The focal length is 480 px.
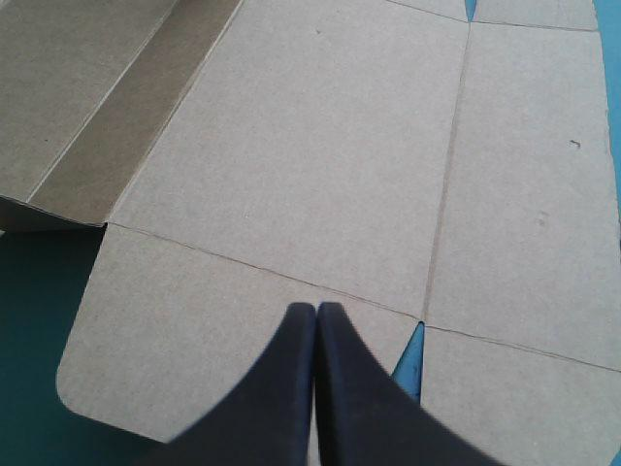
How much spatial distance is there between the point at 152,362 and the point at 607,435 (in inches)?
8.87

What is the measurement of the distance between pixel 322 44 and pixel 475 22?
13.1 centimetres

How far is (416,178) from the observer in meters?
0.317

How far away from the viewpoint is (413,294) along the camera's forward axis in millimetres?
270

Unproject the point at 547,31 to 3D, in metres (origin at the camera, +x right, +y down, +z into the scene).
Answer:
(0.194, -0.146, 0.394)

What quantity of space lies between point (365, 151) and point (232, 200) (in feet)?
0.320

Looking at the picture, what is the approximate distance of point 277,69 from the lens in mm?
390

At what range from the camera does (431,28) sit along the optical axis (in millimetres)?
408

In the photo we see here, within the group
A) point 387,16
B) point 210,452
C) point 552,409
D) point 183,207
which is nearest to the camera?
point 210,452

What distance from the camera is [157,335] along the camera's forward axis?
0.265 meters

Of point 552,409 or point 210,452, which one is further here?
point 552,409

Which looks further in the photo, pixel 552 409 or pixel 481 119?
pixel 481 119

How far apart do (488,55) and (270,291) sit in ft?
0.848

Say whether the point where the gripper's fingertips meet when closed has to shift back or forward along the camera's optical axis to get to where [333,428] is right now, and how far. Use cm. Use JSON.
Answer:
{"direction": "back", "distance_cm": 5.3}

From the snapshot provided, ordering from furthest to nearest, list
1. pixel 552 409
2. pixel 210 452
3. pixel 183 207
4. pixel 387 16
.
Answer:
pixel 387 16, pixel 183 207, pixel 552 409, pixel 210 452

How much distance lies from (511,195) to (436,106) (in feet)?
0.300

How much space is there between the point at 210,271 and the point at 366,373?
0.697 feet

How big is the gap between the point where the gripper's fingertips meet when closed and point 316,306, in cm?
15.1

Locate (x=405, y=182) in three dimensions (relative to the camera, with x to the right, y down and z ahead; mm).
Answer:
(63, -19, 316)

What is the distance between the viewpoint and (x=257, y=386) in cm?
8.0

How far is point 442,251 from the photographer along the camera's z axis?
28.5 centimetres

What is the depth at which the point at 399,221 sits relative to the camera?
0.299 metres

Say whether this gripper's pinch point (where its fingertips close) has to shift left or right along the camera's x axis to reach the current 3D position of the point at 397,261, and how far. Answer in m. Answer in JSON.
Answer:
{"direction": "right", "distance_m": 0.050}

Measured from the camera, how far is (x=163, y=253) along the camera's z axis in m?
0.295

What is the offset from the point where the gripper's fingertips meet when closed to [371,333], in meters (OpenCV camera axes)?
(0.032, 0.034, 0.138)

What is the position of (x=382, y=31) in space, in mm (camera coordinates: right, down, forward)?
(62, -152, 411)
